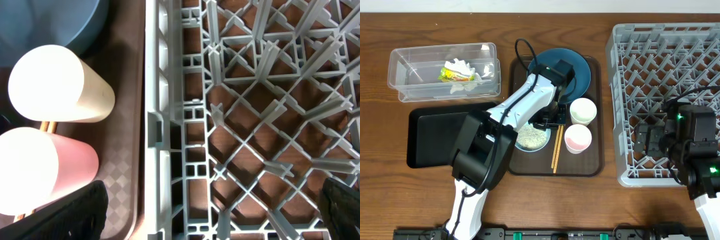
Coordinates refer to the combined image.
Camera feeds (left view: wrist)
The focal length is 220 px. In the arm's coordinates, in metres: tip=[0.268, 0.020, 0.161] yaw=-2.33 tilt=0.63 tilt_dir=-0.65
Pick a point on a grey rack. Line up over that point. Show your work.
Grey rack: pixel (264, 100)
Spot straight below the gripper: (220, 176)
Gap right in the image ≈ 0.055 m
Gap up in the image ≈ 0.092 m
Image right, in the arm's axes = (cos(yaw), sin(yaw)) = (cos(-2.33), sin(-2.33)) = (-0.688, -0.725)
Image up, in the arm's axes = (-sin(yaw), cos(yaw)) = (0.725, -0.688)
Move = gap right × image right + gap up × image up = 0.055 × (-0.688, -0.725) + 0.092 × (0.725, -0.688) = (0.029, -0.103) m
Goal = tip + move = (0.268, 0.020) + (0.029, -0.103) = (0.297, -0.083) m
Length of the move = √(0.029² + (-0.103)²) = 0.107 m
Lined up before moving (within 0.02 m)? 0.107 ≥ 0.02, so no
